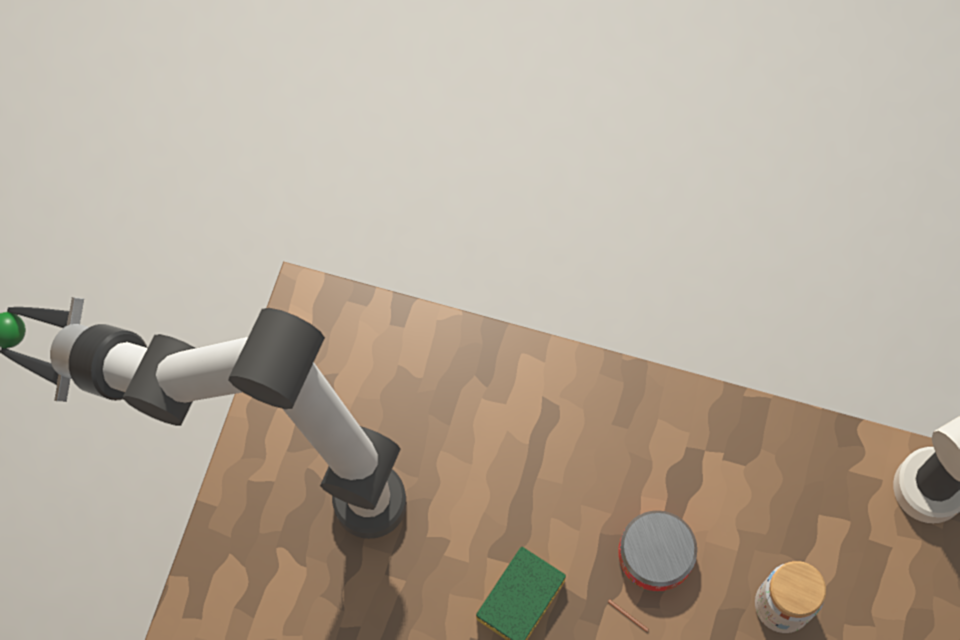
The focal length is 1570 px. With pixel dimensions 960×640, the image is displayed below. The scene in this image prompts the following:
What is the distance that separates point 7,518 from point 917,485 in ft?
5.150

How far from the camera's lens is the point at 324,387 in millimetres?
1437

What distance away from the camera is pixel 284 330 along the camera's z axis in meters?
1.357

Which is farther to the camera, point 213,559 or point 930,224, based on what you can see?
point 930,224

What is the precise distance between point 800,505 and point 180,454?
1.256 metres

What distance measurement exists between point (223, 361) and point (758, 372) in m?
1.504

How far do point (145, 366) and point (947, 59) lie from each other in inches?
76.79

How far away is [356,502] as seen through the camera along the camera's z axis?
1.630 meters

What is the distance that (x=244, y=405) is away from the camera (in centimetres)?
181.9

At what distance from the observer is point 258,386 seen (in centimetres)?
135.2

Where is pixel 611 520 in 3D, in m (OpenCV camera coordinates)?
(0.148, 0.226, 1.769)

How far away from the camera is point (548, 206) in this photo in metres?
2.840

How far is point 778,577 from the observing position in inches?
64.88

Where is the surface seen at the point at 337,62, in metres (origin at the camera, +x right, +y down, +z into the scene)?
(-0.268, -0.484, 2.948)

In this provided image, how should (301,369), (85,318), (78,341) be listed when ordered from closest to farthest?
1. (301,369)
2. (78,341)
3. (85,318)

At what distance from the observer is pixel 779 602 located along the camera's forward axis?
1.639m

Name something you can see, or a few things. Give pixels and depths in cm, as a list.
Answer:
- jar (790, 597): 164.0 cm
- can (657, 550): 172.1 cm

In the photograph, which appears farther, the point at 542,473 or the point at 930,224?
the point at 930,224
